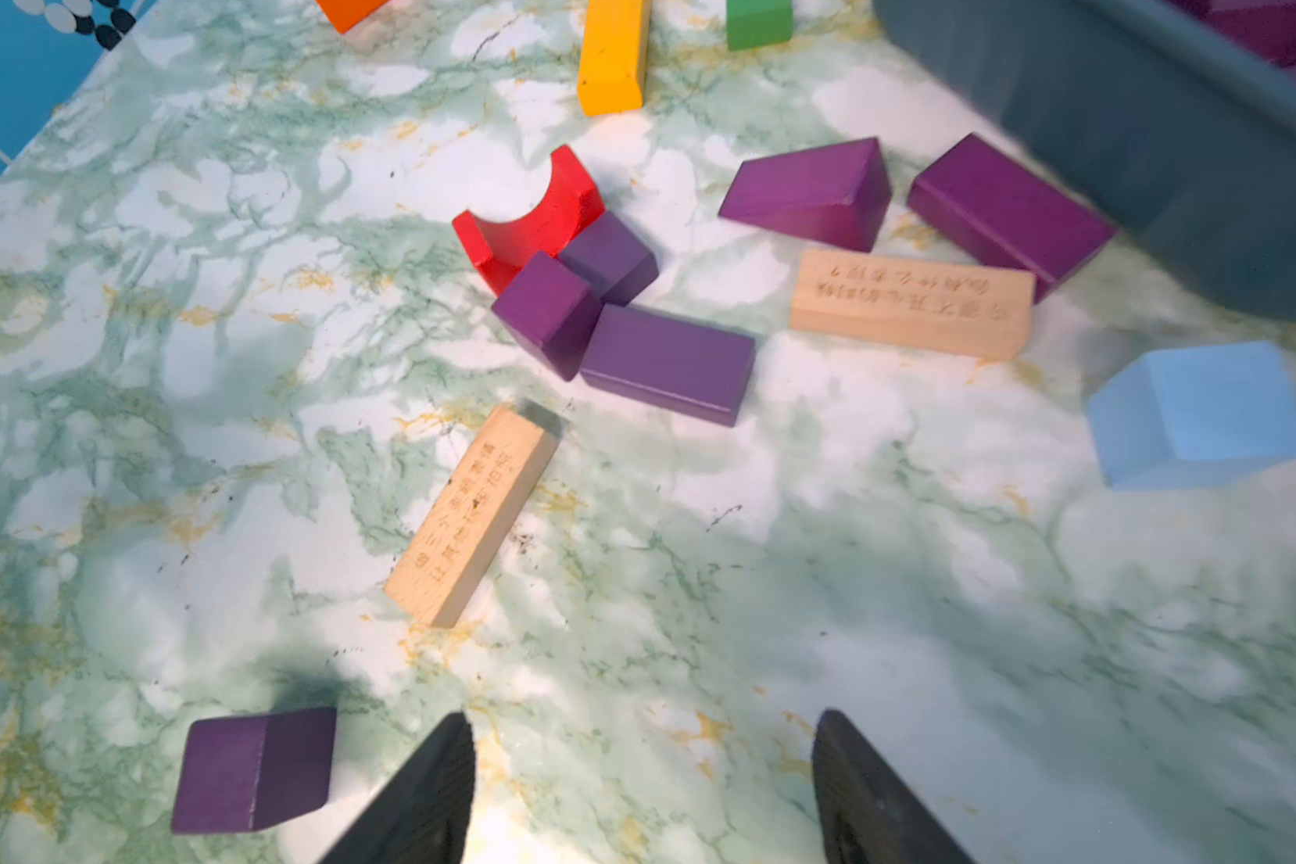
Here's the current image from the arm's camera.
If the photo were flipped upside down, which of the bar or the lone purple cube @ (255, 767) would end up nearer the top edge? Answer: The lone purple cube.
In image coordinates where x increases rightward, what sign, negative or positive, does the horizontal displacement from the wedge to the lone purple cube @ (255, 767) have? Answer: Negative.
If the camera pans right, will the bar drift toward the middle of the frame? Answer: Yes.
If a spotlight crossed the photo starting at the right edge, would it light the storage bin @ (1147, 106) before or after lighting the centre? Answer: Before.
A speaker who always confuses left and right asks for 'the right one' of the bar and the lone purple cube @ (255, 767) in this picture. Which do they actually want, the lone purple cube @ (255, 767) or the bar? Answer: The lone purple cube.
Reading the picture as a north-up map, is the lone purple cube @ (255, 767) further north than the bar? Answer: No.
